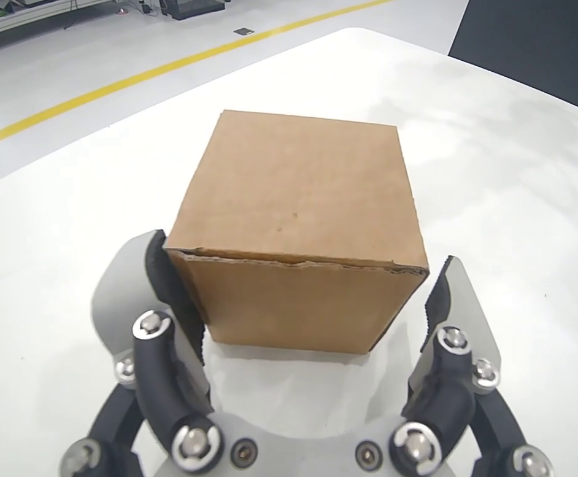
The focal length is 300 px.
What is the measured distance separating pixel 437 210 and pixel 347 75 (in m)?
0.22

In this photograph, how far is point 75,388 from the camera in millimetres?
139

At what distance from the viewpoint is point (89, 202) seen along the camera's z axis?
21.5cm

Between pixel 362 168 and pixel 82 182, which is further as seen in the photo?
pixel 82 182

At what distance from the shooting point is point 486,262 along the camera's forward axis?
18.7cm

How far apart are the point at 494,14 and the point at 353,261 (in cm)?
102.8

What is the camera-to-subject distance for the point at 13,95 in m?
1.58

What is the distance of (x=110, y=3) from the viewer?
2.59 meters

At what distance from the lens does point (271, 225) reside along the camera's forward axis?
0.09 metres

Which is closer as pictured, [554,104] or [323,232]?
[323,232]

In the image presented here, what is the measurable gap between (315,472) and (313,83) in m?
0.36

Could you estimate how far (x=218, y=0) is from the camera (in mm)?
2520

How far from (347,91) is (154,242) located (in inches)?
11.72

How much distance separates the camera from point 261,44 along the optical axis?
6.813ft

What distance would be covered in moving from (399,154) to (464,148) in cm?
19.4

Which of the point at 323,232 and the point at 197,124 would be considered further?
the point at 197,124

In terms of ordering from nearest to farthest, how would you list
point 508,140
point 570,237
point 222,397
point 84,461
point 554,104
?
point 84,461
point 222,397
point 570,237
point 508,140
point 554,104

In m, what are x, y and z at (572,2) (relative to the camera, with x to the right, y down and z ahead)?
(0.672, -0.568, 0.606)

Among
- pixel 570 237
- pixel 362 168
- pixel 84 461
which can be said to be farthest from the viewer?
pixel 570 237

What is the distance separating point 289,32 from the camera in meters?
2.25

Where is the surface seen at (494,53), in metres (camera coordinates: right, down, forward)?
(0.575, -0.522, 0.777)

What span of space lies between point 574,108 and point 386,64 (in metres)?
0.24

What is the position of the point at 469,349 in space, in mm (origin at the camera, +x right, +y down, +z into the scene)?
(54, 33, 82)
